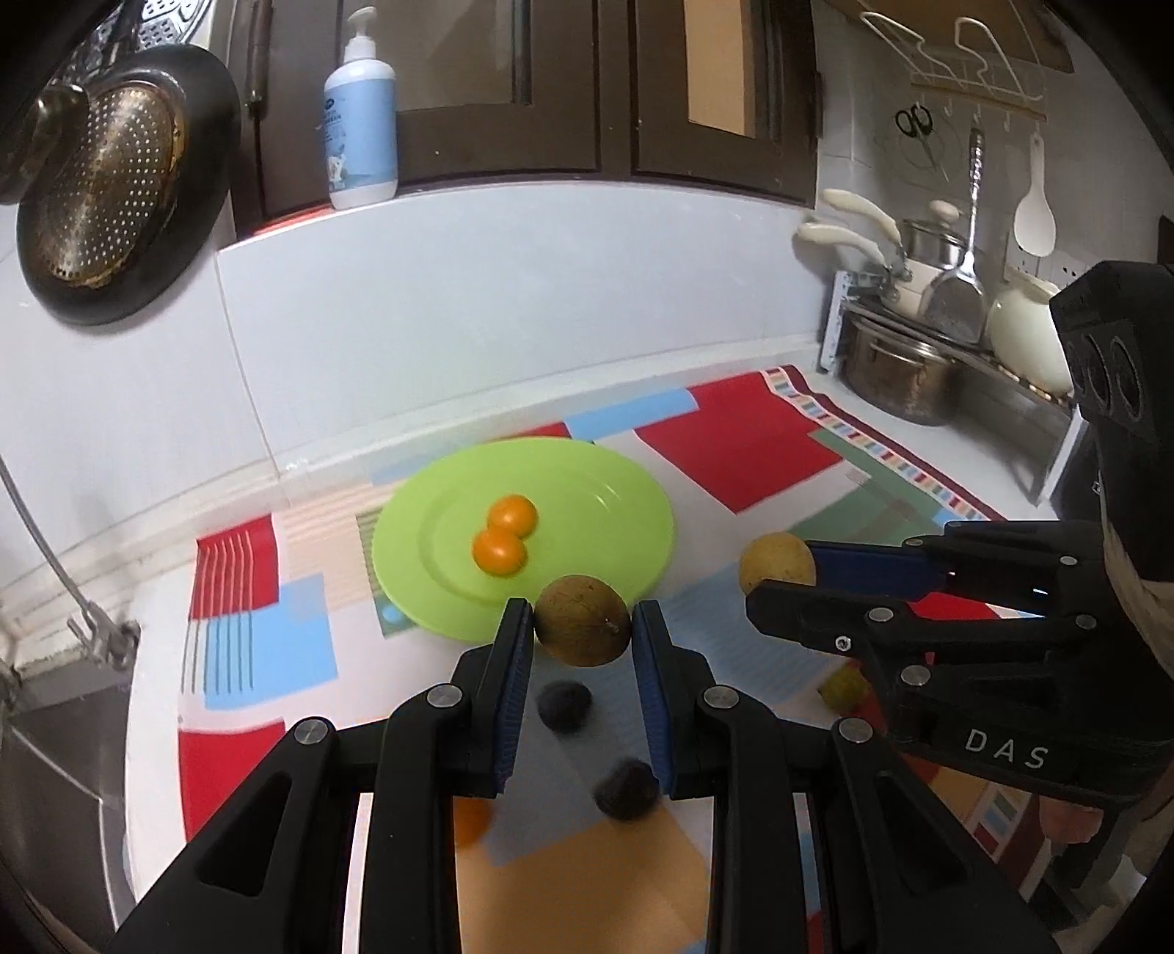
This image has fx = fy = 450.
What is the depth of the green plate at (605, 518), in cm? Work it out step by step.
Real span ≈ 21.8 cm
Opposite edges: (374, 570), (666, 497)
Apparent span = √((666 − 374)² + (570 − 497)²) = 301 px
Depth = focal length × real span ÷ apparent span = 450 × 21.8 ÷ 301 = 32.6 cm
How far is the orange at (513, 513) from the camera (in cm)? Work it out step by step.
Real span ≈ 3.4 cm
Opposite edges: (491, 505), (536, 522)
Apparent span = √((536 − 491)² + (522 − 505)²) = 48 px
Depth = focal length × real span ÷ apparent span = 450 × 3.4 ÷ 48 = 31.9 cm
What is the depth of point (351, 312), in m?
0.303
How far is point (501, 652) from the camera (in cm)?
9.3
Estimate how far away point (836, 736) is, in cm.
6.2
